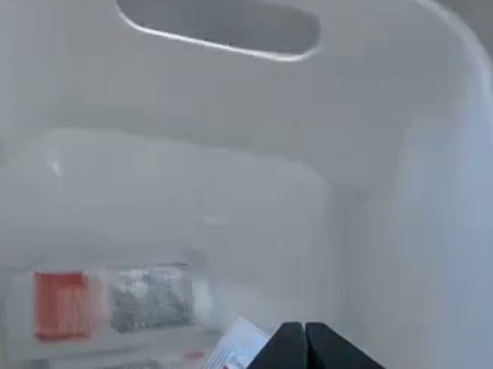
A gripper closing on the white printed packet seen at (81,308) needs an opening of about 3 centimetres.
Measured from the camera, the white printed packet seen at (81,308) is 16 centimetres away.
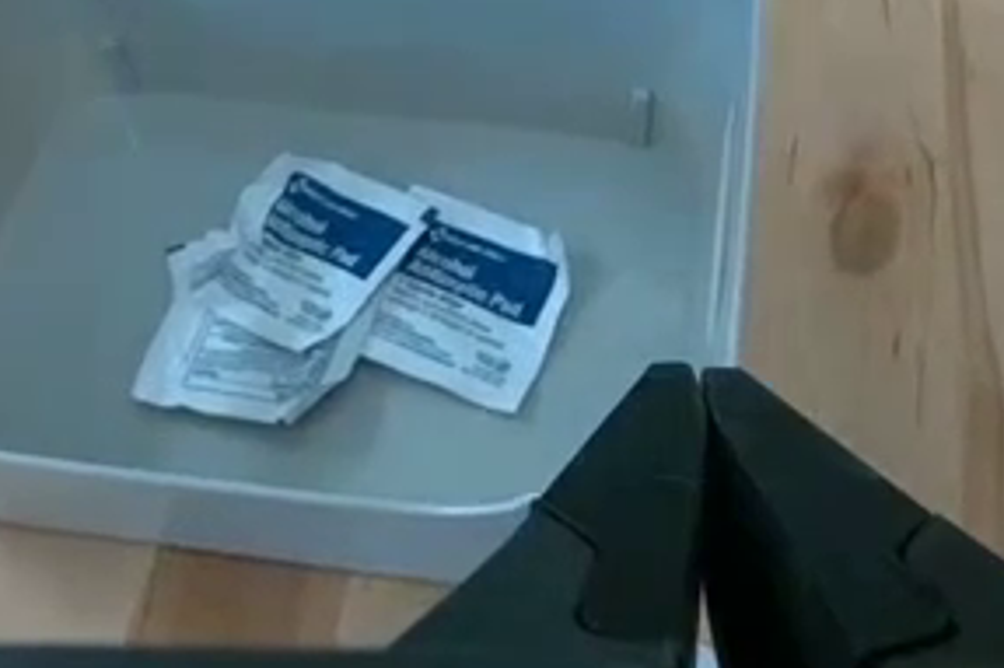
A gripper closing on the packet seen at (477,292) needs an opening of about 4 centimetres.
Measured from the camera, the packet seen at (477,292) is 28 centimetres away.
